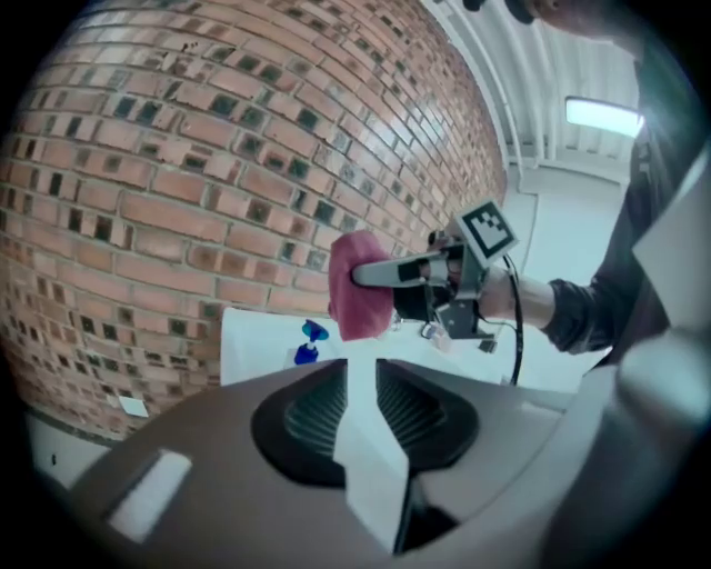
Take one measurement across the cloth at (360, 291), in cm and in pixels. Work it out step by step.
True size ≈ 13.3 cm
Edges: (358, 231), (362, 338)
Apparent size = sqrt((362 - 358)^2 + (338 - 231)^2) = 107 px
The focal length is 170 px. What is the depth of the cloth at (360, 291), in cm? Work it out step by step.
Depth = focal length * true size / apparent size = 170 * 13.3 / 107 = 21.1 cm
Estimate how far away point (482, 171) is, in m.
0.841
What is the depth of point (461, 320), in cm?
18.1
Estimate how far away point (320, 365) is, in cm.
9.4
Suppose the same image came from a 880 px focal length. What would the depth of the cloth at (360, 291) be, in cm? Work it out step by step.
Depth = focal length * true size / apparent size = 880 * 13.3 / 107 = 109.4 cm
